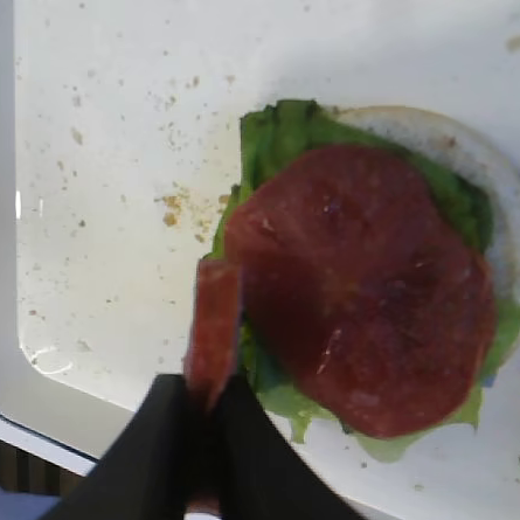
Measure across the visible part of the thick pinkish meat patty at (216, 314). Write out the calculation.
Physical span ~ 2.8 cm
Edge pixels: (203, 406), (224, 261)
Apparent span = sqrt((224 - 203)**2 + (406 - 261)**2) = 147 px
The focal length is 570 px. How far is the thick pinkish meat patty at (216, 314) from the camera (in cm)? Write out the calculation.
Depth = focal length * physical span / apparent span = 570 * 2.8 / 147 = 10.9 cm
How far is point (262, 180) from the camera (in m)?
0.170
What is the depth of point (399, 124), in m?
0.156
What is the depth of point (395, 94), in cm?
16.5
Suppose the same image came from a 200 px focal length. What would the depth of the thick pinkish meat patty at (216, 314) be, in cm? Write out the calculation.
Depth = focal length * physical span / apparent span = 200 * 2.8 / 147 = 3.8 cm
